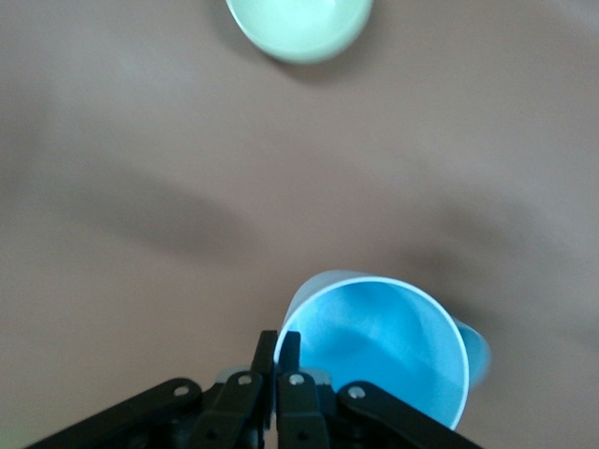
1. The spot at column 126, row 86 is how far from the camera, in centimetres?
38.6
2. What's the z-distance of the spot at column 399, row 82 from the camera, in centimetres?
39.4
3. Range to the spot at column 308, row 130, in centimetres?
40.0
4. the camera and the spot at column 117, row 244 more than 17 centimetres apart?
Yes
